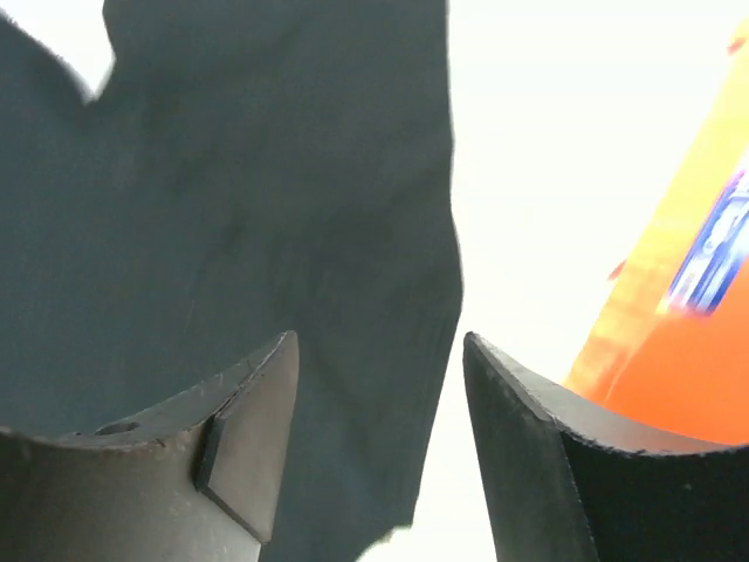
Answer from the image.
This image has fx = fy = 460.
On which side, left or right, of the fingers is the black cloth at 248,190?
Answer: Going by the photo, left.
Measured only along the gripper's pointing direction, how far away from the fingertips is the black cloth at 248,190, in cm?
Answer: Still 12 cm.
